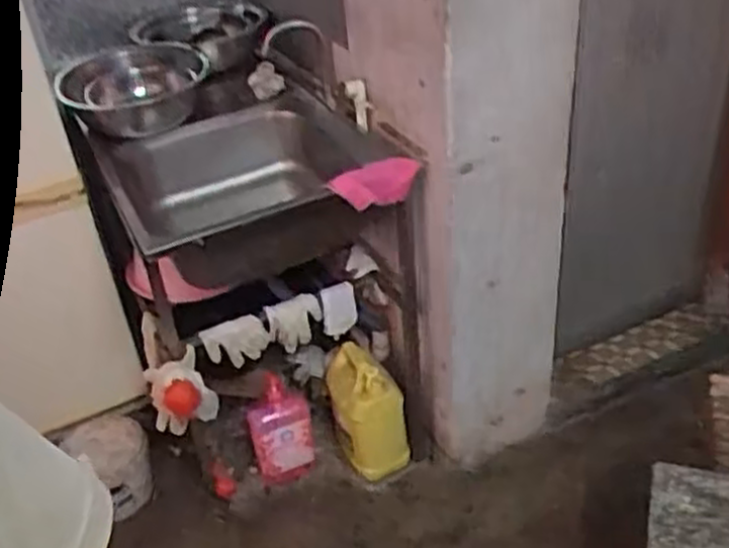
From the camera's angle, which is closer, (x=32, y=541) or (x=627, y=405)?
(x=32, y=541)

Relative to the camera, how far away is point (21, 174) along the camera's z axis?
1858 mm

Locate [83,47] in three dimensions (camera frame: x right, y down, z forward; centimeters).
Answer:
(-72.9, -58.9, 207.7)

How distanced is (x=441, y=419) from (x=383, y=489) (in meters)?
0.256

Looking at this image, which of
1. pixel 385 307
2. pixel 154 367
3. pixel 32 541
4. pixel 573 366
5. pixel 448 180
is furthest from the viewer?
pixel 573 366

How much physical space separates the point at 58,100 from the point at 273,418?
0.842 meters

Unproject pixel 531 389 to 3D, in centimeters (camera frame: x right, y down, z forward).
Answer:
(38.0, 26.4, 181.2)

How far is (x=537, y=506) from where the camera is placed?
5.819ft

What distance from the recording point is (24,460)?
1.238 feet

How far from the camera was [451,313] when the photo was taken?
167.4 centimetres

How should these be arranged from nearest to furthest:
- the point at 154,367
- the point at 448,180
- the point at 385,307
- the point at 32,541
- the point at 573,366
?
the point at 32,541, the point at 448,180, the point at 154,367, the point at 385,307, the point at 573,366

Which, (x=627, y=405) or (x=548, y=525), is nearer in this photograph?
(x=548, y=525)

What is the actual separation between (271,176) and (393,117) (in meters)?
0.441

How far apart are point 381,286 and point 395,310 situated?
0.067 metres

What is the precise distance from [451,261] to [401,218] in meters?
0.136

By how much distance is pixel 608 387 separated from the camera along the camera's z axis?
6.800ft

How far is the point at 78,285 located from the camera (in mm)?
1864

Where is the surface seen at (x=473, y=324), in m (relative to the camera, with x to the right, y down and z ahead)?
(0.227, 0.104, 1.654)

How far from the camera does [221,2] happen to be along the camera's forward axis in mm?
2191

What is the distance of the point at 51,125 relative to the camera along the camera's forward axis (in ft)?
5.733

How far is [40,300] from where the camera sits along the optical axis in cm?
187.9

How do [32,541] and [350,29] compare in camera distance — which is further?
[350,29]

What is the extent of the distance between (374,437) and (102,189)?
2.681ft
